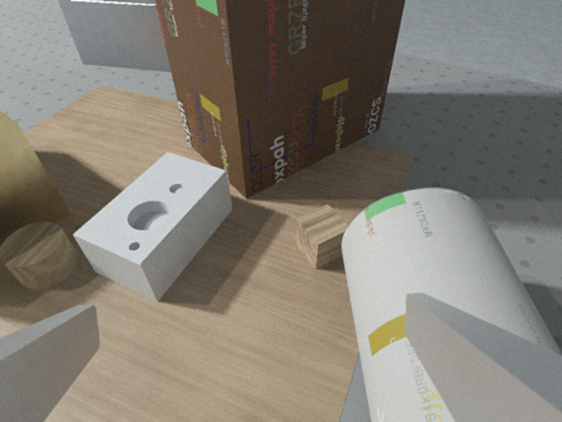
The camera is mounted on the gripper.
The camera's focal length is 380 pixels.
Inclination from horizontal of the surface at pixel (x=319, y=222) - 0 deg
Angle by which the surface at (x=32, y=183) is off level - 90 deg
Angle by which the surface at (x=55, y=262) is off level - 90 deg
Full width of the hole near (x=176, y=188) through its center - 0.9 cm
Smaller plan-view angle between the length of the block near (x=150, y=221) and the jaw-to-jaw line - 62 deg
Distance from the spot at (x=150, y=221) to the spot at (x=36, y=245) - 6.6 cm
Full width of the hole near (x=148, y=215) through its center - 2.4 cm
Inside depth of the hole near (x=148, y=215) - 0.9 cm
